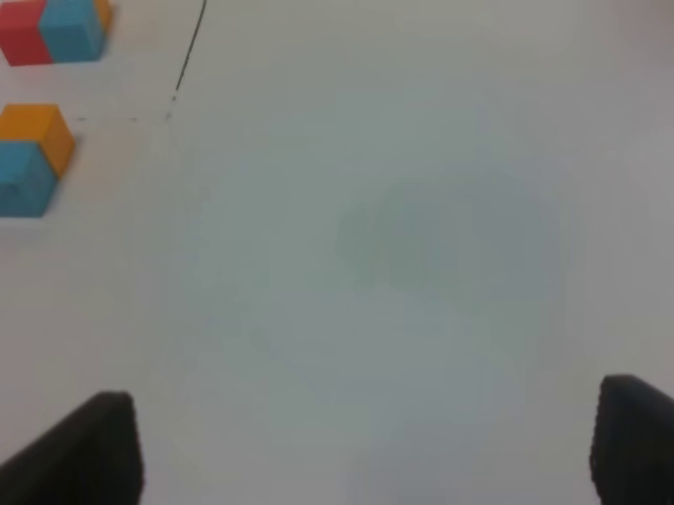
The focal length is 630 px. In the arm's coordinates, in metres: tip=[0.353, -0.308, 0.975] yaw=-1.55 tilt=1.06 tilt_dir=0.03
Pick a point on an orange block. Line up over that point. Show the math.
Orange block: at (34, 125)
Going straight down, the gripper lands: below the image
Error right in the image ≈ -0.197 m
Error up in the image ≈ 0.271 m
Image right, in the arm's axes = (cos(yaw), sin(yaw)) = (cos(-1.55), sin(-1.55)) = (0.021, -1.000)
Image up, in the arm's axes = (-sin(yaw), cos(yaw)) = (1.000, 0.021)
Move = error right · image right + error up · image up = -0.197 · (0.021, -1.000) + 0.271 · (1.000, 0.021) = (0.267, 0.203) m
New position = tip + move = (0.353, -0.308) + (0.267, 0.203) = (0.620, -0.105) m
Distance to move = √(0.267² + 0.203²) = 0.335 m
Already lined up (within 0.02 m)? 0.335 ≥ 0.02, so no
